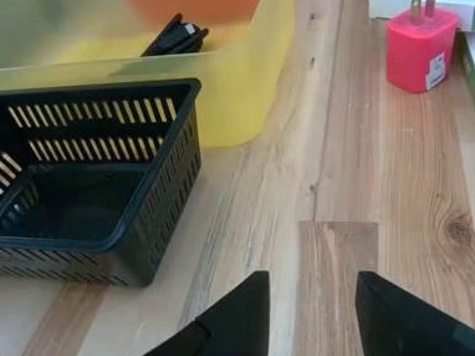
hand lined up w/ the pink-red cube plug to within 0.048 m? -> Nope
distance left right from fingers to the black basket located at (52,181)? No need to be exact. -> Left 0.16 m
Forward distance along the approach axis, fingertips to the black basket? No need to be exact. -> 0.16 m
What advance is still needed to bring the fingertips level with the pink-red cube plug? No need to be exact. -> 0.16 m
